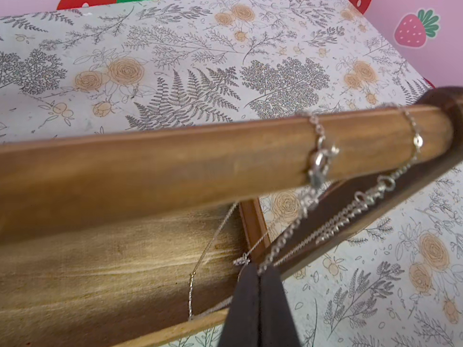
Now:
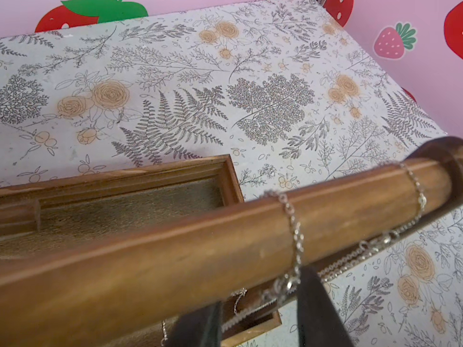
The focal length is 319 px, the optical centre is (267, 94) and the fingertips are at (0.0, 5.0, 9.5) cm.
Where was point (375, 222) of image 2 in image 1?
[364, 156]
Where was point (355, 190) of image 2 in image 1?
[344, 122]
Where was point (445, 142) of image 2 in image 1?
[447, 89]
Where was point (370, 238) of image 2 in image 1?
[363, 182]
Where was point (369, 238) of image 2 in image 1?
[362, 182]
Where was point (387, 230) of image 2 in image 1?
[381, 174]
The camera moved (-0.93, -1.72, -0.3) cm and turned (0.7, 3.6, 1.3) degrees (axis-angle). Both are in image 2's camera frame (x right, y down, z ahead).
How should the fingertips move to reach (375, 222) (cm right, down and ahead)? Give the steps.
In image 1: (364, 156)
Lens distortion: small
Corrected for the turn = (364, 156) rotated by (-0.7, -3.6, -1.3) degrees = (344, 157)
Shift in y = 157 - 222 = -65 px
Pixels from centre = 157 - 94 = 63 px
Depth = (focal length * move down - pixels from centre * move ahead) / shift = (319 * (-1.72) - 63 * (-0.3)) / (-65) = (-548.68 - (-18.9)) / (-65) = -529.78 / (-65) = 8.2 cm
Right of the camera ≈ 2.8 cm
Down from the camera ≈ 3.1 cm
Offset = (right, down, depth) - fingertips = (2.8, 3.1, 8.2) - (0.0, 5.0, 9.5) = (2.8, -1.9, -1.3) cm
Would closing now pinch that exact spot? no
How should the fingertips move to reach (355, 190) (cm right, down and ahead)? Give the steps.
In image 1: (344, 122)
Lens distortion: small
Corrected for the turn = (344, 122) rotated by (-0.7, -3.6, -1.3) degrees = (324, 124)
Shift in y = 124 - 190 = -66 px
Pixels from centre = 124 - 94 = 30 px
Depth = (focal length * move down - pixels from centre * move ahead) / shift = (319 * (-1.72) - 30 * (-0.3)) / (-66) = (-548.68 - (-9)) / (-66) = -539.68 / (-66) = 8.2 cm
Right of the camera ≈ 2.3 cm
Down from the camera ≈ 2.3 cm
Offset = (right, down, depth) - fingertips = (2.3, 2.3, 8.2) - (0.0, 5.0, 9.5) = (2.3, -2.7, -1.3) cm
Would closing now pinch that exact spot? no
